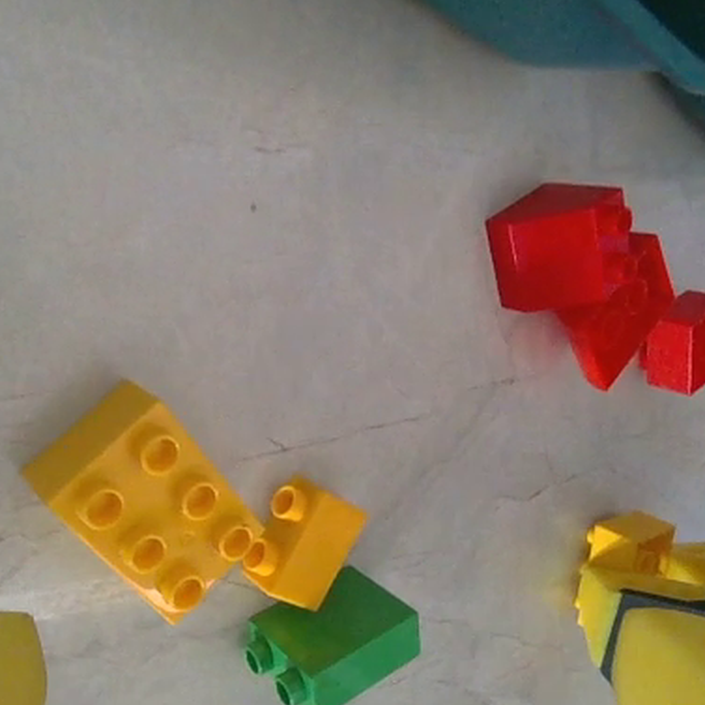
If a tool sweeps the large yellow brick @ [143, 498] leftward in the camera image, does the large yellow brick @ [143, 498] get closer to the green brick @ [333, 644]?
no

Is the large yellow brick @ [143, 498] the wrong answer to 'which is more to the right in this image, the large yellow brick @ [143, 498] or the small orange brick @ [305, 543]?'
yes

